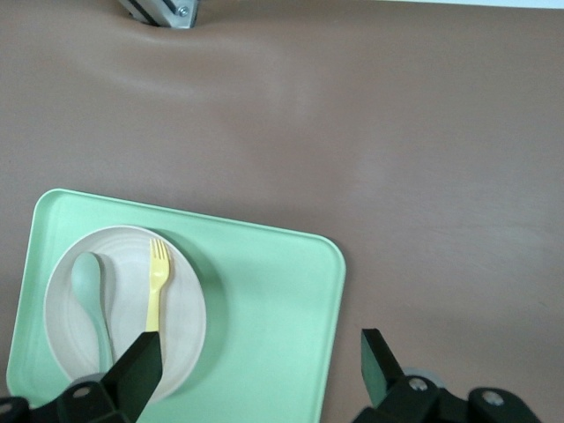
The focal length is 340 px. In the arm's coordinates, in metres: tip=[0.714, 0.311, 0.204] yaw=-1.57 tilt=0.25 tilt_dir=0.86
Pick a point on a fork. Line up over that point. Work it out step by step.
Fork: pixel (159, 268)
Where the gripper would land: (308, 278)
Error right in the picture ≈ -0.164 m
Error up in the picture ≈ 0.010 m
Picture right, in the arm's axes = (cos(yaw), sin(yaw)) = (cos(-1.57), sin(-1.57)) = (0.001, -1.000)
Picture up, in the arm's axes = (-sin(yaw), cos(yaw)) = (1.000, 0.001)
Move = error right * picture right + error up * picture up = -0.164 * (0.001, -1.000) + 0.010 * (1.000, 0.001) = (0.010, 0.164) m
New position = tip + move = (0.714, 0.311) + (0.010, 0.164) = (0.724, 0.475) m
Length of the move = sqrt(0.010^2 + 0.164^2) = 0.164 m
Lined up before moving (within 0.02 m)? 0.164 >= 0.02, so no
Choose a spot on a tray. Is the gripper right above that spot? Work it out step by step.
Tray: pixel (270, 281)
Where the gripper would land: (308, 278)
Error right in the picture ≈ -0.041 m
Error up in the picture ≈ -0.004 m
Picture right, in the arm's axes = (cos(yaw), sin(yaw)) = (cos(-1.57), sin(-1.57)) = (0.001, -1.000)
Picture up, in the arm's axes = (-sin(yaw), cos(yaw)) = (1.000, 0.001)
Move = error right * picture right + error up * picture up = -0.041 * (0.001, -1.000) + (-0.004) * (1.000, 0.001) = (-0.004, 0.041) m
New position = tip + move = (0.714, 0.311) + (-0.004, 0.041) = (0.710, 0.352) m
Length of the move = sqrt((-0.004)^2 + 0.041^2) = 0.041 m
Lined up (within 0.02 m)? 0.041 >= 0.02, so no
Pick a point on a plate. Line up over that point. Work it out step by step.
Plate: pixel (120, 247)
Where the gripper would land: (308, 278)
Error right in the picture ≈ -0.218 m
Error up in the picture ≈ 0.034 m
Picture right, in the arm's axes = (cos(yaw), sin(yaw)) = (cos(-1.57), sin(-1.57)) = (0.001, -1.000)
Picture up, in the arm's axes = (-sin(yaw), cos(yaw)) = (1.000, 0.001)
Move = error right * picture right + error up * picture up = -0.218 * (0.001, -1.000) + 0.034 * (1.000, 0.001) = (0.034, 0.218) m
New position = tip + move = (0.714, 0.311) + (0.034, 0.218) = (0.748, 0.529) m
Length of the move = sqrt(0.034^2 + 0.218^2) = 0.221 m
Lined up before moving (within 0.02 m)? 0.221 >= 0.02, so no
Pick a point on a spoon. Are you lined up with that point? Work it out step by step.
Spoon: pixel (85, 277)
Where the gripper would land: (308, 278)
Error right in the picture ≈ -0.247 m
Error up in the picture ≈ 0.002 m
Picture right, in the arm's axes = (cos(yaw), sin(yaw)) = (cos(-1.57), sin(-1.57)) = (0.001, -1.000)
Picture up, in the arm's axes = (-sin(yaw), cos(yaw)) = (1.000, 0.001)
Move = error right * picture right + error up * picture up = -0.247 * (0.001, -1.000) + 0.002 * (1.000, 0.001) = (0.002, 0.247) m
New position = tip + move = (0.714, 0.311) + (0.002, 0.247) = (0.716, 0.558) m
Length of the move = sqrt(0.002^2 + 0.247^2) = 0.247 m
Lined up (within 0.02 m)? 0.247 >= 0.02, so no
